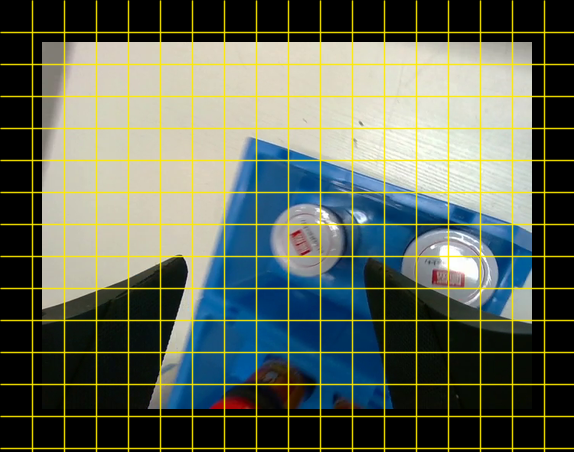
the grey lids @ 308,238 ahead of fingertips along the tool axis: 6.9 centimetres
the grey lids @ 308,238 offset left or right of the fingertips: 2.4 centimetres to the right
